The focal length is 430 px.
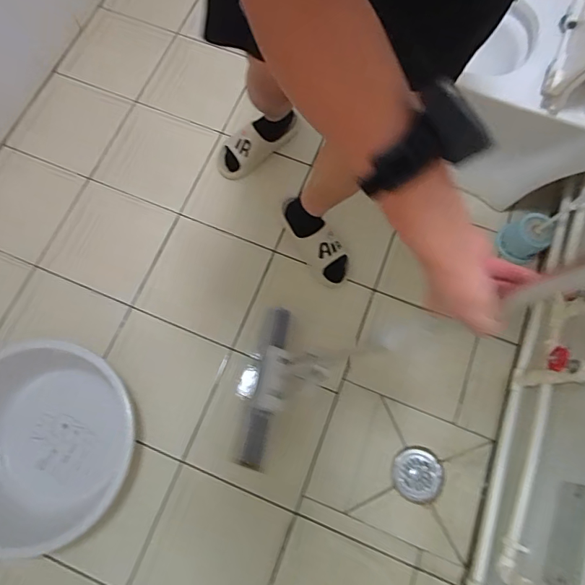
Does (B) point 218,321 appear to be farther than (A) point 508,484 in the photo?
Yes

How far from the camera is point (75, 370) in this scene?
1.097 meters

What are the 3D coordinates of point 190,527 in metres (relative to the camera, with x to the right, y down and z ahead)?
(-0.246, 0.557, 1.033)

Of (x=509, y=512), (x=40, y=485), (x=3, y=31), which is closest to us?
(x=509, y=512)

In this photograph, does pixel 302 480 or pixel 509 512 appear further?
pixel 302 480

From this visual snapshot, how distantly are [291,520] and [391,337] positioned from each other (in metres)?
0.525

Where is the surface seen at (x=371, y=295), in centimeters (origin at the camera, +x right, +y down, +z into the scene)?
(21.9, 0.7, 121.7)

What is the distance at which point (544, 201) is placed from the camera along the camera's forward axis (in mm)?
1223

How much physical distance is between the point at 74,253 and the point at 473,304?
3.920ft

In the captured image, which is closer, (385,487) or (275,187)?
(385,487)

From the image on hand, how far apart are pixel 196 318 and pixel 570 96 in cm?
98.2

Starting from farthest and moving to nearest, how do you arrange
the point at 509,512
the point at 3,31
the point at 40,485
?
the point at 3,31, the point at 40,485, the point at 509,512

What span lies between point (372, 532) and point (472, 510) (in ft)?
0.819

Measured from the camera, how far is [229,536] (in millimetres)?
1033

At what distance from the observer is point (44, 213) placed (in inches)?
48.84

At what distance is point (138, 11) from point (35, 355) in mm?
1311

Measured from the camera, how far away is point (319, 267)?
1.173 m

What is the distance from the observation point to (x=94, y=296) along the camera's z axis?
1.174 metres

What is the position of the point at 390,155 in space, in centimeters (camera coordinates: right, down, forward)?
(8.2, -11.6, 36.4)

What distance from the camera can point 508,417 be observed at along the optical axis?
1.048 metres

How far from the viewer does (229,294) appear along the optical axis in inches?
47.11

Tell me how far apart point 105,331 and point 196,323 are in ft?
0.803

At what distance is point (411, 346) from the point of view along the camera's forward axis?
3.913 ft
